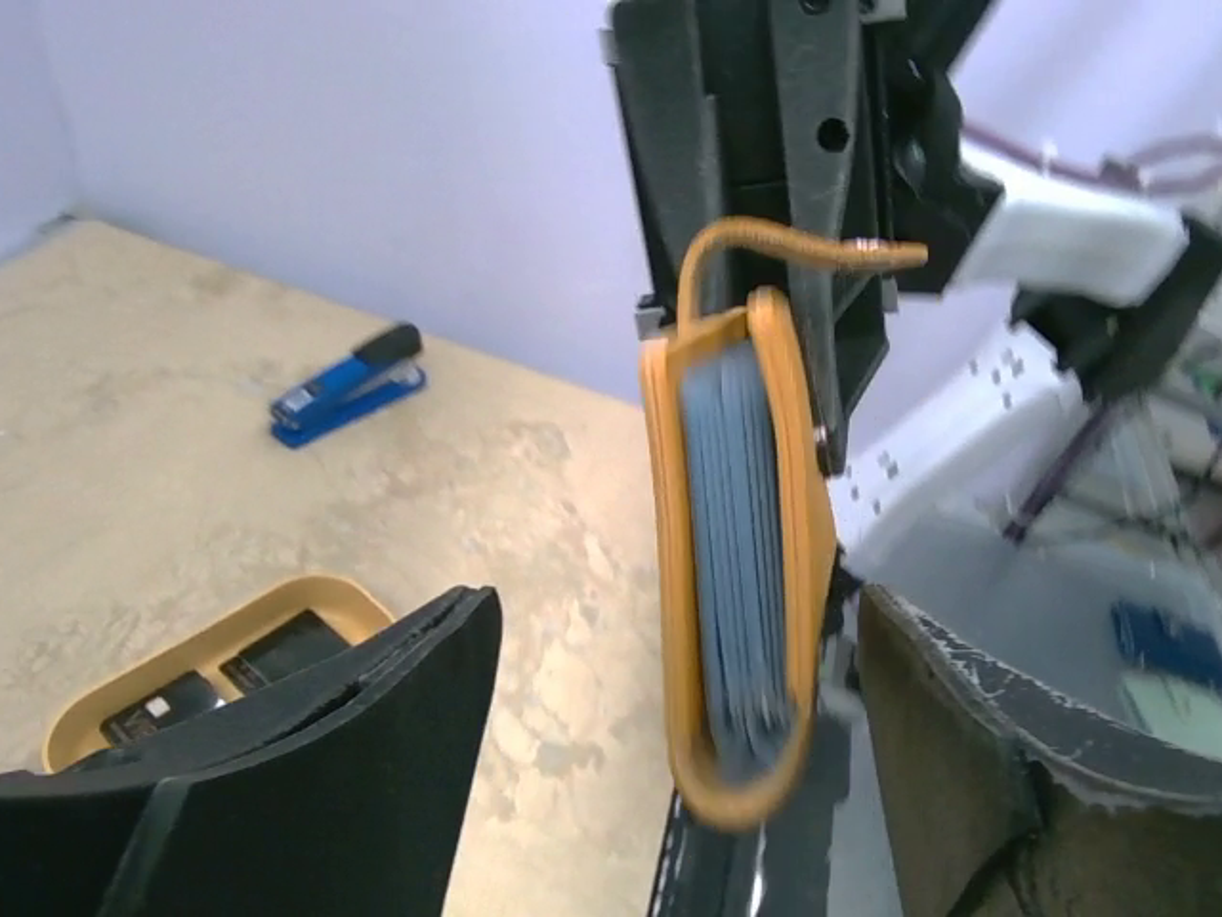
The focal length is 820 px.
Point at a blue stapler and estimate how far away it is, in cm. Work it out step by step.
Position in the image: (346, 381)
Edge pixels: (271, 426), (420, 351)
Apparent size = √((420 - 271)² + (426 - 351)²) = 167 px
True size ≈ 14.1 cm
Depth = focal length · true size / apparent size = 820 · 14.1 / 167 = 69.2 cm
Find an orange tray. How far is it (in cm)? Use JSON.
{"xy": [310, 595], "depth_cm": 56.4}
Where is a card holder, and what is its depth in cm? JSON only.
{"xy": [736, 554], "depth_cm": 11.9}
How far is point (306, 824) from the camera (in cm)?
7.6
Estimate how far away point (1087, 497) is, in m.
0.945
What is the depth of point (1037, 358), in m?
0.526
